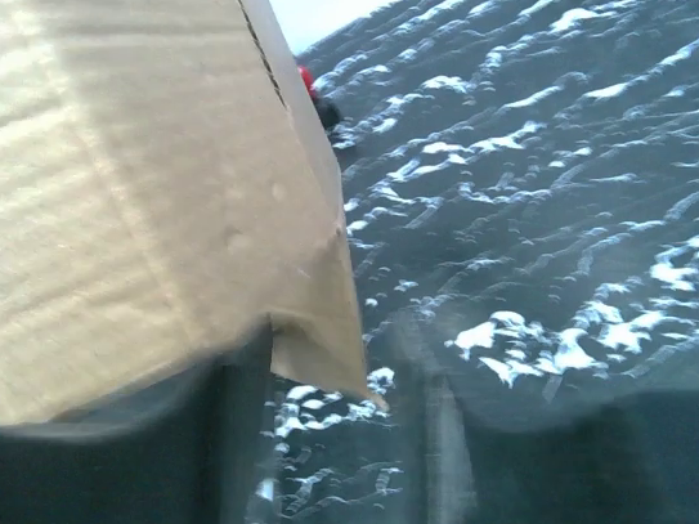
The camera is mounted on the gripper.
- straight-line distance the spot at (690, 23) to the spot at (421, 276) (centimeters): 32.0
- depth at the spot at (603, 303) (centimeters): 34.1
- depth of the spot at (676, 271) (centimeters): 32.6
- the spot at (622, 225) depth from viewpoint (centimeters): 36.4
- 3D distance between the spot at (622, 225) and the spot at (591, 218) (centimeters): 2.3
